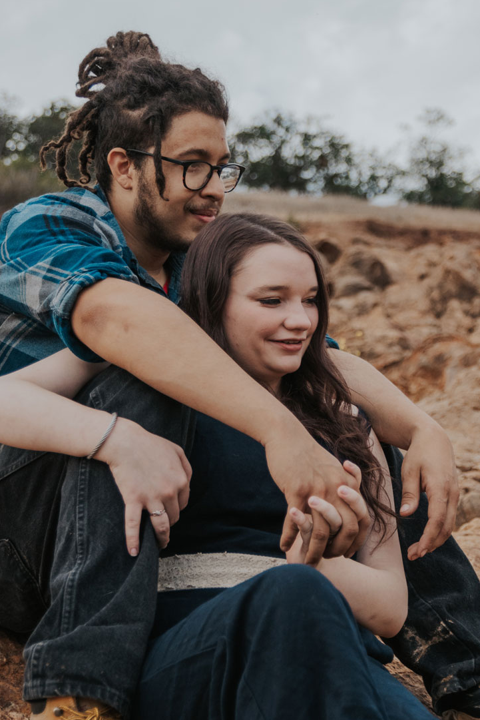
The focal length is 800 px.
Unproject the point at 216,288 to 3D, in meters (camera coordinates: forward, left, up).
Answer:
(2.11, 0.06, 0.19)

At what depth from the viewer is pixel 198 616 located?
148cm

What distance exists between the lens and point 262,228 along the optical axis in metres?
2.18

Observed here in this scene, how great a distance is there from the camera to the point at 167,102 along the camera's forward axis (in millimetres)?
2712

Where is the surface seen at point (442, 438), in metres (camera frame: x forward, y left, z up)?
(2.15, -0.54, -0.21)

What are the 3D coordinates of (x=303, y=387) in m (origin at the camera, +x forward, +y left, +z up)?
(2.18, -0.17, -0.08)

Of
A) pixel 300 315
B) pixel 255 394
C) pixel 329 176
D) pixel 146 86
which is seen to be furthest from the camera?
pixel 329 176

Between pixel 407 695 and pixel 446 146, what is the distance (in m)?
23.0

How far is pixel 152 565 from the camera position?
61.9 inches

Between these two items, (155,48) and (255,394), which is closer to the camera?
(255,394)

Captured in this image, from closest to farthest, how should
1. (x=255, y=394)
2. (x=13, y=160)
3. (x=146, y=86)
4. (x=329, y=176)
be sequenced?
(x=255, y=394) → (x=146, y=86) → (x=13, y=160) → (x=329, y=176)

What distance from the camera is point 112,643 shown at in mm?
1450

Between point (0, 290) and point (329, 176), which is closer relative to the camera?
point (0, 290)

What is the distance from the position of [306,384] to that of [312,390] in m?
0.03

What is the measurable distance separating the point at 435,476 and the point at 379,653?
0.49 metres

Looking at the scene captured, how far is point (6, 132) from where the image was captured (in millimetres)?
22218

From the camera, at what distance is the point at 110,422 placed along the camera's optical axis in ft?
5.45

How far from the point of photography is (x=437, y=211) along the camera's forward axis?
1623 cm

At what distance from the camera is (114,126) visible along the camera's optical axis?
2.80 meters

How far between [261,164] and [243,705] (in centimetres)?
2408

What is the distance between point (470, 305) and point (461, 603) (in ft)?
22.3

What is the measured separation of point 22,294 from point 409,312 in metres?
6.79

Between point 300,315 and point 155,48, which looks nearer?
point 300,315
